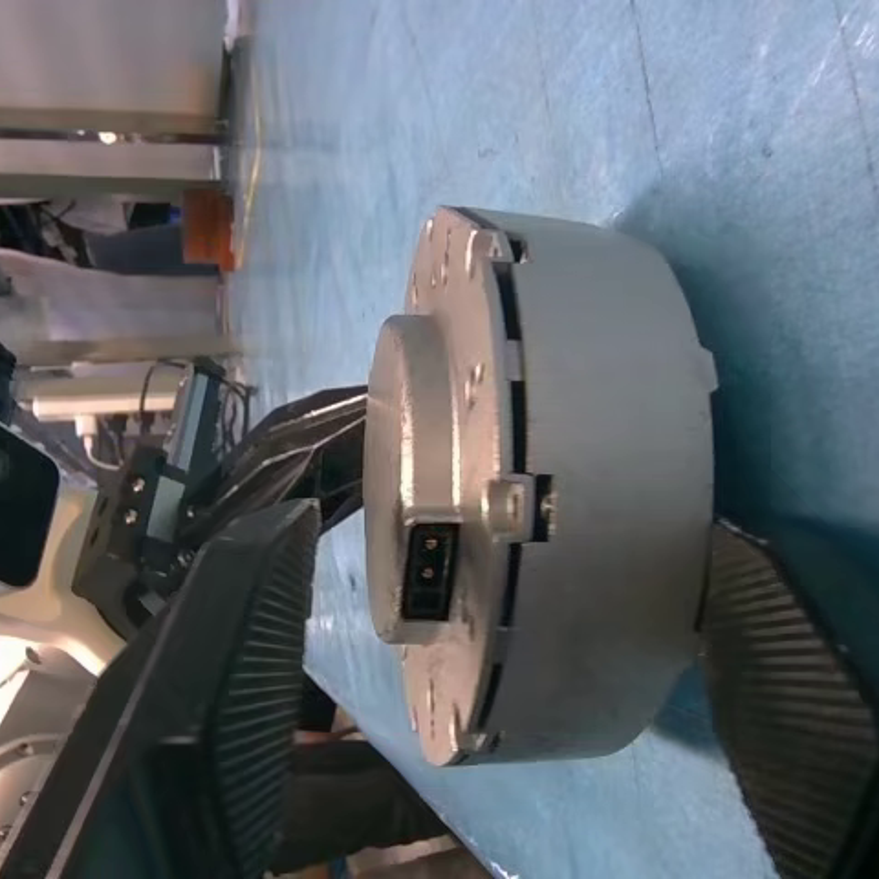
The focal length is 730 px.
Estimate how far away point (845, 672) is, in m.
0.064
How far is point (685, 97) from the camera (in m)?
0.111
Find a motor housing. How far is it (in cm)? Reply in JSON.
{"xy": [614, 458], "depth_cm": 8.6}
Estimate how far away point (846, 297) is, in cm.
8.6
